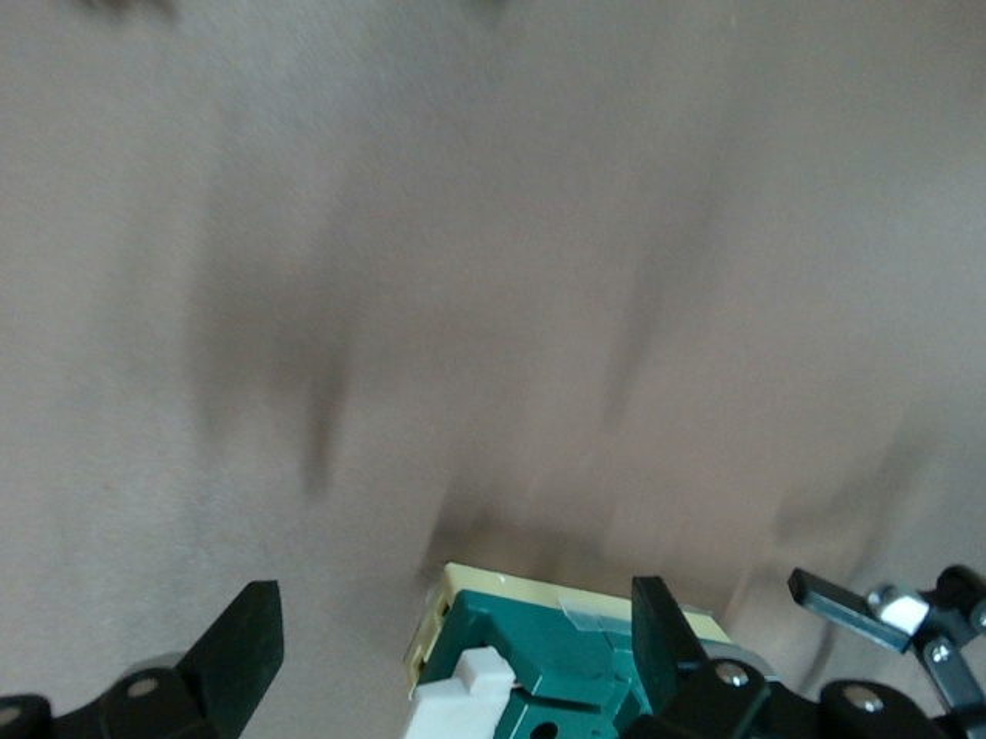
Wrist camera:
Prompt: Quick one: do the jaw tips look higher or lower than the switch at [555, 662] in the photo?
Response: Higher

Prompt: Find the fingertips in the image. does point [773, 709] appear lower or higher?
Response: Lower

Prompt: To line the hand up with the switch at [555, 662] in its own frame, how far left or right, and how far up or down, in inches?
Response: 1.1in to the right / 1.1in down

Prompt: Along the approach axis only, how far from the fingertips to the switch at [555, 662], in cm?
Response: Approximately 0.7cm

